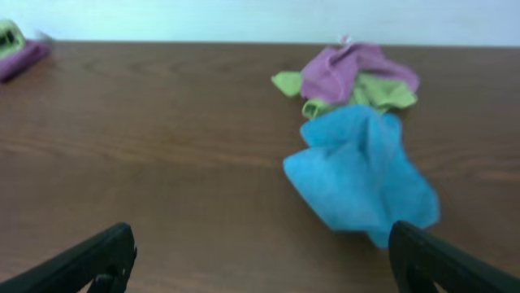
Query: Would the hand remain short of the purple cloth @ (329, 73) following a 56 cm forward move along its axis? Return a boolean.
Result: false
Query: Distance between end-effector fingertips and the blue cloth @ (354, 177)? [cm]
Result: Around 25.6 cm to the blue cloth @ (354, 177).
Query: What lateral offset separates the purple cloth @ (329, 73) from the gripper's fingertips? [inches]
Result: Probably 4.2 in to the right.
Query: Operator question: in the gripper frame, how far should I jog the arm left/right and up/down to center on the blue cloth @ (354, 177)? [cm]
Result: Move the gripper 11.7 cm to the right and 9.8 cm down.
